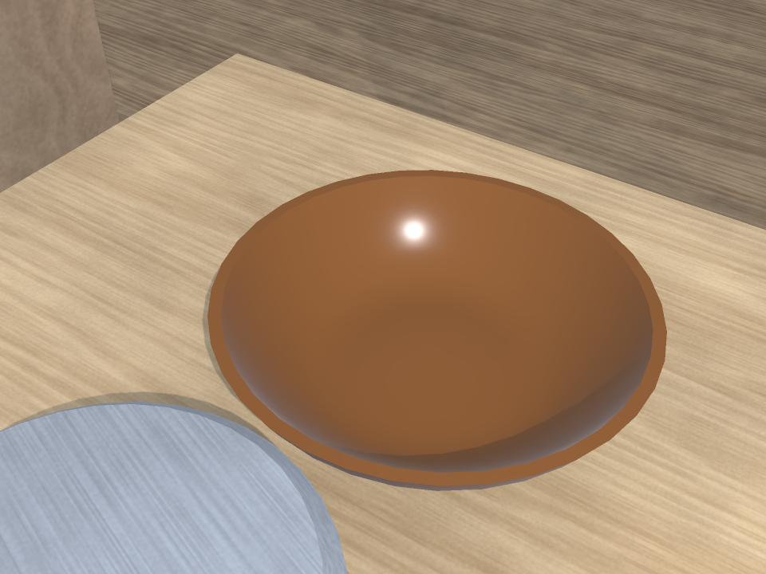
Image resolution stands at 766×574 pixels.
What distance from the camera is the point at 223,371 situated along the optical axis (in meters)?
0.176

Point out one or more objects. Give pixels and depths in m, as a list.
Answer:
- bowl (436, 329): 0.219 m

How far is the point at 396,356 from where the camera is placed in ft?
0.694

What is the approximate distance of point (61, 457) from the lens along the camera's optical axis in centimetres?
14.9

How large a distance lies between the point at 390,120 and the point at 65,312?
0.442 ft

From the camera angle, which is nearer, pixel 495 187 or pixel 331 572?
pixel 331 572

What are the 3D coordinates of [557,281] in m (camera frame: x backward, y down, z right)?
(-0.220, -0.001, 0.045)

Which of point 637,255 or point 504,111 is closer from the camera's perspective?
point 637,255

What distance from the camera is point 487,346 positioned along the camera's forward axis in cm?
21.5

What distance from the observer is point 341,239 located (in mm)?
227

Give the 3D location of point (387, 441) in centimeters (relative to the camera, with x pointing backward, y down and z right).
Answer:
(-19.2, 3.5, 0.1)

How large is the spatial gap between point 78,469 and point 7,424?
6.2cm

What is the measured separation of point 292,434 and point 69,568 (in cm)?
4.7

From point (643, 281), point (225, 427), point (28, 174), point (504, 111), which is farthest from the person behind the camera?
point (504, 111)

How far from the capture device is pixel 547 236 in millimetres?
223

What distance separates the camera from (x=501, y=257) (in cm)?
22.9

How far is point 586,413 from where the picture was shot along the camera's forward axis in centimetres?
18.6

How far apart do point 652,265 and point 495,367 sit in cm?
6.8
